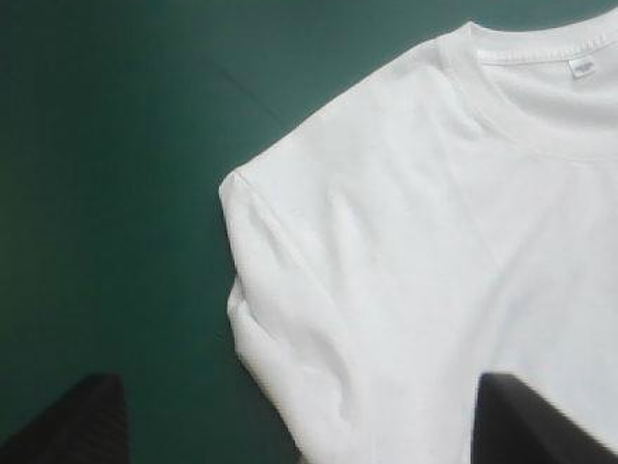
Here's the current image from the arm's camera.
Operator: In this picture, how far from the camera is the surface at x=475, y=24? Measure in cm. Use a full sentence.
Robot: From the lens, the surface at x=475, y=24 is about 50cm away.
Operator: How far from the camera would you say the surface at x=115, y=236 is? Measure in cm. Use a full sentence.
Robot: The image puts the surface at x=115, y=236 at a depth of 45cm.
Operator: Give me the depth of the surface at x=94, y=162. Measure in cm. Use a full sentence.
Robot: The distance between the lens and the surface at x=94, y=162 is 47cm.
